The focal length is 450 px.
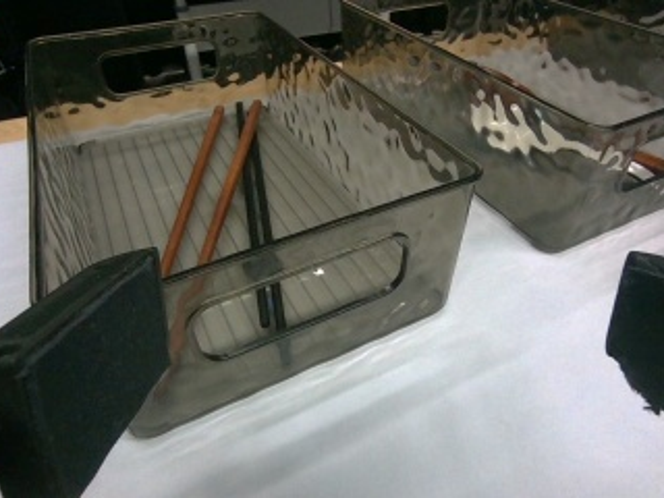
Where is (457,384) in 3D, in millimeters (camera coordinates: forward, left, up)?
(189, -53, -58)

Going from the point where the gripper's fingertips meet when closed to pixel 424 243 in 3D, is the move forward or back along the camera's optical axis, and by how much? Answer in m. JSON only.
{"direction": "forward", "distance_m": 0.065}

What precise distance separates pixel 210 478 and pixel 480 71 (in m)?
0.23

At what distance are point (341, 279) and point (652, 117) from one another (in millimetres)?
167

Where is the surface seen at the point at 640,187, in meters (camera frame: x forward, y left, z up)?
(0.242, -0.170, 0.034)

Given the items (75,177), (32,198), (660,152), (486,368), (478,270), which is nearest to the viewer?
(32,198)

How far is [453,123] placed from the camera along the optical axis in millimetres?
283

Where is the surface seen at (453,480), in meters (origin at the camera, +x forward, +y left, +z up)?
(0.160, -0.044, -0.083)

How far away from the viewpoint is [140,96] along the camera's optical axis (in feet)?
1.12

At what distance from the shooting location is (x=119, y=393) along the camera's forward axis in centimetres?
7.1

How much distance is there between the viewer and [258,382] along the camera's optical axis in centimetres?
18.3

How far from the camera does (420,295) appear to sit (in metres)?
0.20

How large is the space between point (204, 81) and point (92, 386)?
1.101ft

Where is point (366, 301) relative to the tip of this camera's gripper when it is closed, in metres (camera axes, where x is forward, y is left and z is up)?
(0.071, -0.001, -0.014)

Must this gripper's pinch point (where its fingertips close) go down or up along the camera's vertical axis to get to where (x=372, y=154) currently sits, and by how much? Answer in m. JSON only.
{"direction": "up", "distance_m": 0.059}

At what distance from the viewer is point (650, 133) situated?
212mm

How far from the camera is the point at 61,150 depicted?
0.857ft

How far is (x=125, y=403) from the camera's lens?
0.239 feet

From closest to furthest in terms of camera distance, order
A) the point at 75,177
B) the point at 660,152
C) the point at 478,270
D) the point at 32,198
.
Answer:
the point at 32,198
the point at 478,270
the point at 75,177
the point at 660,152

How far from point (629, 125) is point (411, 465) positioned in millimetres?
176

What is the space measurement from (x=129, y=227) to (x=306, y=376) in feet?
0.48

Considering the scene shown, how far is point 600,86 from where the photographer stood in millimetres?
340

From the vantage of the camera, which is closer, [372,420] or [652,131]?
[372,420]

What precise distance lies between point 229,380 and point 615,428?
0.15 m

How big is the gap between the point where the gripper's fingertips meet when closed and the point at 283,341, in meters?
0.07

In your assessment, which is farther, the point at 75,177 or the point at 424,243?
the point at 75,177

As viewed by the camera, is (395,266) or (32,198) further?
(395,266)
